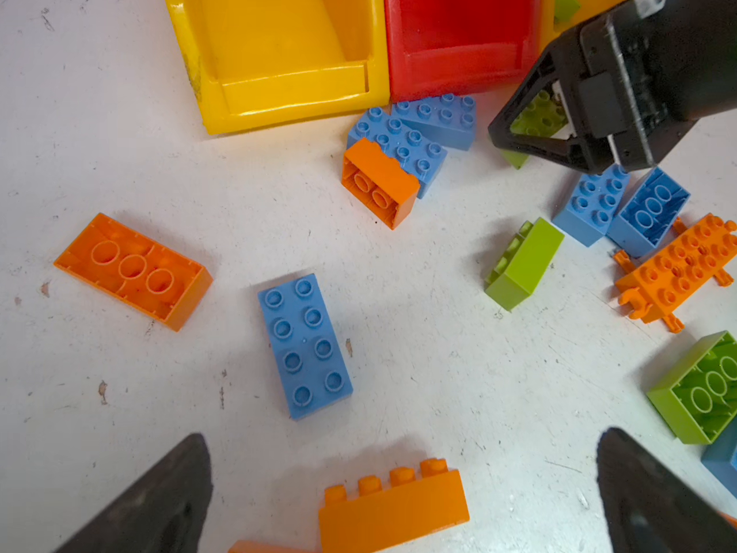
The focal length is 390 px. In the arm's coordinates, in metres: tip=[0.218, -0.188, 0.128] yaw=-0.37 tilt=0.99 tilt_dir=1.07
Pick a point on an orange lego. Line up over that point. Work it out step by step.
Orange lego: at (116, 259)
Spot straight below the gripper: (349, 462)
Offset right in the image: about -0.127 m
Offset up in the image: about 0.085 m
Image right, in the arm's axes = (cos(yaw), sin(yaw)) = (cos(-0.37), sin(-0.37)) = (0.932, -0.362)
Image up, in the arm's axes = (-sin(yaw), cos(yaw)) = (0.362, 0.932)
Move = offset right * image right + offset up * image up = -0.127 * (0.932, -0.362) + 0.085 * (0.362, 0.932) = (-0.088, 0.125) m
Target = tip + move = (0.218, -0.188) + (-0.088, 0.125) = (0.130, -0.063) m
Distance to move = sqrt((-0.088)^2 + 0.125^2) = 0.153 m
Lined up to begin with (within 0.02 m)? 0.153 >= 0.02, so no
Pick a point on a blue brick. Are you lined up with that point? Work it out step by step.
Blue brick: at (315, 381)
Spot straight below the gripper: (349, 462)
Offset right in the image: about -0.021 m
Offset up in the image: about 0.033 m
Image right, in the arm's axes = (cos(yaw), sin(yaw)) = (cos(-0.37), sin(-0.37)) = (0.932, -0.362)
Image up, in the arm's axes = (-sin(yaw), cos(yaw)) = (0.362, 0.932)
Move = offset right * image right + offset up * image up = -0.021 * (0.932, -0.362) + 0.033 * (0.362, 0.932) = (-0.008, 0.038) m
Target = tip + move = (0.218, -0.188) + (-0.008, 0.038) = (0.210, -0.150) m
Distance to move = sqrt((-0.008)^2 + 0.038^2) = 0.039 m
Lined up (within 0.02 m)? 0.039 >= 0.02, so no
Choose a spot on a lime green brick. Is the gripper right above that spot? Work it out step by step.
Lime green brick: at (714, 379)
Spot straight below the gripper: (349, 462)
Offset right in the image: about 0.215 m
Offset up in the image: about 0.041 m
Image right, in the arm's axes = (cos(yaw), sin(yaw)) = (cos(-0.37), sin(-0.37)) = (0.932, -0.362)
Image up, in the arm's axes = (-sin(yaw), cos(yaw)) = (0.362, 0.932)
Move = offset right * image right + offset up * image up = 0.215 * (0.932, -0.362) + 0.041 * (0.362, 0.932) = (0.215, -0.040) m
Target = tip + move = (0.218, -0.188) + (0.215, -0.040) = (0.433, -0.228) m
Distance to move = sqrt(0.215^2 + (-0.040)^2) = 0.219 m
Lined up (within 0.02 m)? 0.219 >= 0.02, so no
